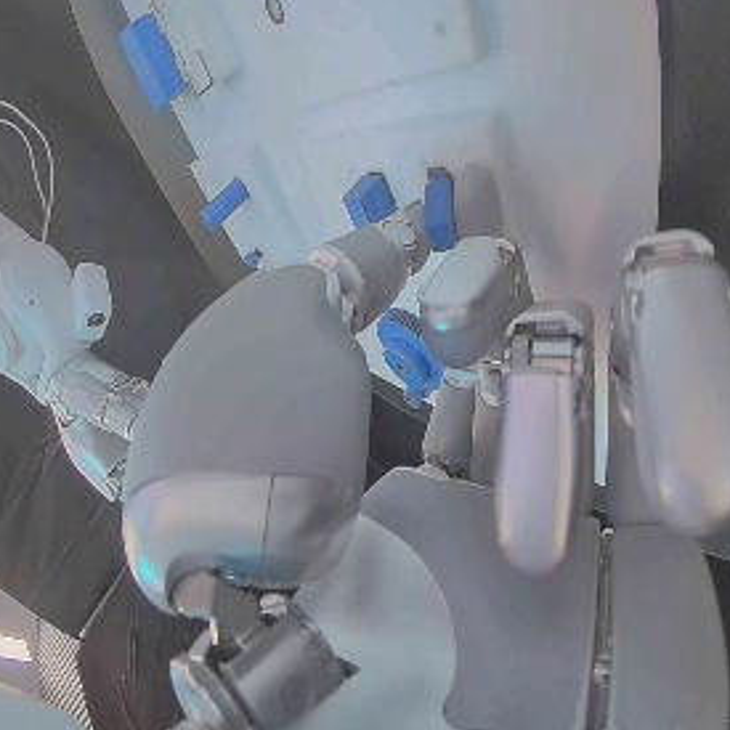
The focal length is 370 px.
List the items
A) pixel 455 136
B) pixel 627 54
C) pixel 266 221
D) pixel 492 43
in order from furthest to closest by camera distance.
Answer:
pixel 266 221
pixel 455 136
pixel 492 43
pixel 627 54

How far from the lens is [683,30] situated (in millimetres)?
49

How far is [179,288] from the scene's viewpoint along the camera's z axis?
1174 millimetres

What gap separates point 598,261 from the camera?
10.7 cm

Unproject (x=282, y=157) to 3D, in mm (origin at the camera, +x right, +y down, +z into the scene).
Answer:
(-52, -97, 200)

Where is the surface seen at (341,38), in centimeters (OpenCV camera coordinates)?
(-1.1, -9.4, 11.0)

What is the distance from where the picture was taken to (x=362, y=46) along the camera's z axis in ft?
0.35

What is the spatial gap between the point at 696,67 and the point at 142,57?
0.32 meters

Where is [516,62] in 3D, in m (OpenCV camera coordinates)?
(0.043, -0.068, 0.082)

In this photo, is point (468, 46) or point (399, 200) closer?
point (468, 46)

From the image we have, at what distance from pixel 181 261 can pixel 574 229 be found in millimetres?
1289

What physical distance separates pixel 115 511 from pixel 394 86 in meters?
1.49

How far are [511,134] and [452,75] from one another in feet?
0.08

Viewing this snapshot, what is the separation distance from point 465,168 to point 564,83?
0.151 feet

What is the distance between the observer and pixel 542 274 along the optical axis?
12.7 centimetres

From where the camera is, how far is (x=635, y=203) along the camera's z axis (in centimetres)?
8.4

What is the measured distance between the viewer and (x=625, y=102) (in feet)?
0.22

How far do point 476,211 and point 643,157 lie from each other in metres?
0.07

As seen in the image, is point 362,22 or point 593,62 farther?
point 362,22

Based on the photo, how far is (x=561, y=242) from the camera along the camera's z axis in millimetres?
113

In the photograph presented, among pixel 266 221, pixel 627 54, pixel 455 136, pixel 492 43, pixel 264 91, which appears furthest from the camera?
pixel 266 221

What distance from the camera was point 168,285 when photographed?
3.769ft

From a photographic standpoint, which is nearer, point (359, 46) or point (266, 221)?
point (359, 46)
